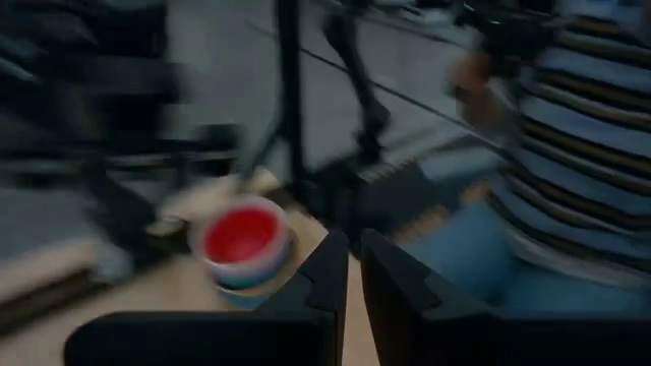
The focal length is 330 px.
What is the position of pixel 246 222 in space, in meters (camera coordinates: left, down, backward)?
(0.144, 0.063, -0.582)

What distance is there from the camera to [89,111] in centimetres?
25.8

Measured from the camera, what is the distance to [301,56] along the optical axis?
1.912ft

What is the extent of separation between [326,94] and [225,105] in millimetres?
916

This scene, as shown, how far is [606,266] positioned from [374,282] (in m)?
0.810

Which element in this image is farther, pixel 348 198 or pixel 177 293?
pixel 348 198

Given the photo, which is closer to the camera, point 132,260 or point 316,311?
point 316,311

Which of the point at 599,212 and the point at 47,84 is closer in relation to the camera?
the point at 47,84

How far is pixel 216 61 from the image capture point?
3586 millimetres

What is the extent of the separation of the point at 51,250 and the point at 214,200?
330 millimetres

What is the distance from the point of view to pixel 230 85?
3.125 meters

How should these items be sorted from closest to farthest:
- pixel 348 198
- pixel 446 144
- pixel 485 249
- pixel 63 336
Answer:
pixel 63 336 → pixel 485 249 → pixel 348 198 → pixel 446 144

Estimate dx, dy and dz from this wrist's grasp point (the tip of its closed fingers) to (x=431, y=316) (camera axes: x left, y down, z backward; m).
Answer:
(-0.008, 0.003, 0.053)

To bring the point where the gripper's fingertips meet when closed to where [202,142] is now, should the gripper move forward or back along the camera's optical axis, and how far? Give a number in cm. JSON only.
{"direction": "forward", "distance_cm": 19.4}

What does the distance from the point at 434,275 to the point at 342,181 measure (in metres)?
0.817

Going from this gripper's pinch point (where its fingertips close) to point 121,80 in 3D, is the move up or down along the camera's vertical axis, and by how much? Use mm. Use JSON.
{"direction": "up", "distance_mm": 102}

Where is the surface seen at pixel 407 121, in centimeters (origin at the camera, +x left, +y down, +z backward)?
(-63.7, -52.2, -264.2)

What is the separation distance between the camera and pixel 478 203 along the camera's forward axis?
0.876 metres

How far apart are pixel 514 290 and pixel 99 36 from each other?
2.858ft

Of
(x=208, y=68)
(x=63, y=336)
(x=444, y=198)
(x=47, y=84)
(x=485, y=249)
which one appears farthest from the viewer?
(x=208, y=68)

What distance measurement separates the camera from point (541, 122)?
0.667m

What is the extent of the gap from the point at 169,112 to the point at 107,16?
0.083 metres

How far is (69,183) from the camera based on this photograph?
0.271 m

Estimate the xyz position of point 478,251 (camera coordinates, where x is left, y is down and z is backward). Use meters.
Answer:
(-0.364, 0.157, -0.792)

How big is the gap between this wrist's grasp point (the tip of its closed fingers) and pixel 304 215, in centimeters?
66.7

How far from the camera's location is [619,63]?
0.541 metres

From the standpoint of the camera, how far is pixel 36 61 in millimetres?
246
